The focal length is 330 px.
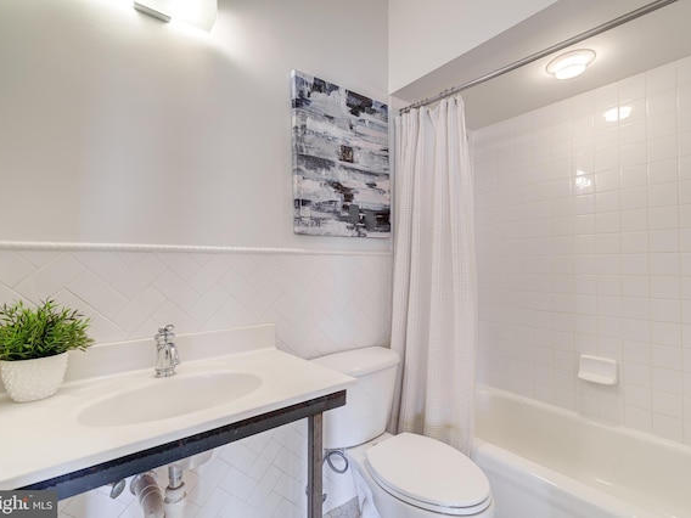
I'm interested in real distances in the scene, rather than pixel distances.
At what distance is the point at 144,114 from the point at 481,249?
2006mm

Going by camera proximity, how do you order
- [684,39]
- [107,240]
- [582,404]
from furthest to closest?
[582,404], [684,39], [107,240]

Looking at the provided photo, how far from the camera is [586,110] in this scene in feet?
5.61

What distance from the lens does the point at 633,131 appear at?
155 cm

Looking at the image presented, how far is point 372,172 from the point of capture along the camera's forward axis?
170 centimetres

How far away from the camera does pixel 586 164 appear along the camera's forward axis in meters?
1.72

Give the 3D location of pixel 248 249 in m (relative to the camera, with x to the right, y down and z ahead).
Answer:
(-0.38, -0.04, 1.31)

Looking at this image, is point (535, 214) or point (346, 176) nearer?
point (346, 176)

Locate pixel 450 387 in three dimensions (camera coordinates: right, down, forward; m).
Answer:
(0.50, 0.61, 1.53)

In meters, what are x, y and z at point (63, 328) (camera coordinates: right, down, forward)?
(-0.71, 0.18, 0.88)

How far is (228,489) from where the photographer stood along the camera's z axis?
1215mm

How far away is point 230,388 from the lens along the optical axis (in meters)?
1.09

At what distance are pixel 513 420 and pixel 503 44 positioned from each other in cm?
199

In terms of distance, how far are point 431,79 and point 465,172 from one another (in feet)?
1.78

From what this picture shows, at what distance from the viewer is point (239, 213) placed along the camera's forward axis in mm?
1303

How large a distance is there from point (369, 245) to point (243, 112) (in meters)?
0.84

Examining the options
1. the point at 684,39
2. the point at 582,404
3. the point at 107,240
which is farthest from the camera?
the point at 582,404

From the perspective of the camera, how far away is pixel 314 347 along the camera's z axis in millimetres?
1494

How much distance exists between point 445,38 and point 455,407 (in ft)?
5.59

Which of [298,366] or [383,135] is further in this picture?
[383,135]

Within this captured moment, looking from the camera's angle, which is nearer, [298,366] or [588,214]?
[298,366]

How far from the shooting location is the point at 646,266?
151 cm

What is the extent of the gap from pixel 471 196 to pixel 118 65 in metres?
1.41
